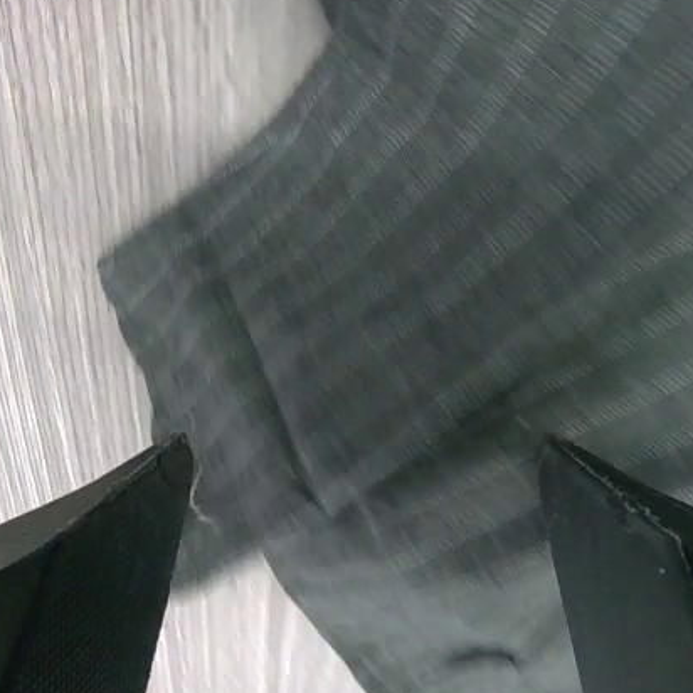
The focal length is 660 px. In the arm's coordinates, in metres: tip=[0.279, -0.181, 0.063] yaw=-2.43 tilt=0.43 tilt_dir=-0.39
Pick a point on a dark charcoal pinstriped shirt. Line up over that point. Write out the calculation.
Dark charcoal pinstriped shirt: at (596, 204)
Where the gripper would land: (389, 401)
Offset right in the image ≈ 0.044 m
Offset up in the image ≈ 0.052 m
Image right, in the arm's axes = (cos(yaw), sin(yaw)) = (cos(-2.43), sin(-2.43)) = (-0.757, -0.653)
Image up, in the arm's axes = (-sin(yaw), cos(yaw)) = (0.653, -0.757)
Move = offset right × image right + offset up × image up = 0.044 × (-0.757, -0.653) + 0.052 × (0.653, -0.757) = (0.001, -0.068) m
Target = tip + move = (0.279, -0.181) + (0.001, -0.068) = (0.280, -0.249) m
Length of the move = √(0.001² + (-0.068)²) = 0.068 m
Lined up to begin with (within 0.02 m)? 0.068 ≥ 0.02, so no
